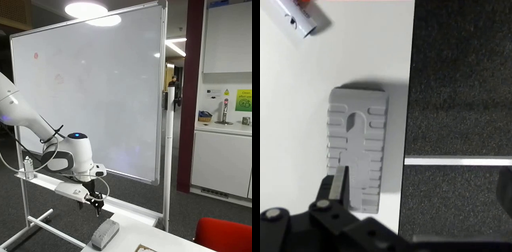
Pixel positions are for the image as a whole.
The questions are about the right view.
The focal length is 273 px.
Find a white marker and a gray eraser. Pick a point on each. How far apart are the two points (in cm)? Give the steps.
White marker: at (294, 18), depth ≈ 23.6 cm
Gray eraser: at (358, 152), depth ≈ 25.0 cm
Difference in the image plane ≈ 12.9 cm
Depth difference = 25.0 − 23.6 = 1.4 cm
Straight-line distance = √(difference in the image plane² + depth difference²) = √(12.9² + 1.4²) = 13.0 cm
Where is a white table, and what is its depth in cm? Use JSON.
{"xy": [286, 119], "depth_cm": 29.8}
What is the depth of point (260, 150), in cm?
31.6
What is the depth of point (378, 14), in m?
0.249
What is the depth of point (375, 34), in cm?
25.7
